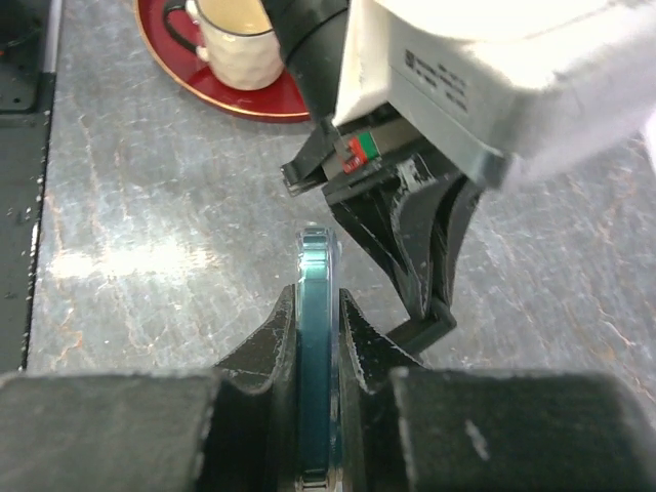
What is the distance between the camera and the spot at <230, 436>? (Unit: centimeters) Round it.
5
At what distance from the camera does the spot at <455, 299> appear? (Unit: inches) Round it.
16
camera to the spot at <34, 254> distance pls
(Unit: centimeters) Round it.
36
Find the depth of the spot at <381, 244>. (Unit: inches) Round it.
8
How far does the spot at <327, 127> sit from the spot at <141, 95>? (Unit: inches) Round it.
15
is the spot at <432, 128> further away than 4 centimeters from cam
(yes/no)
yes
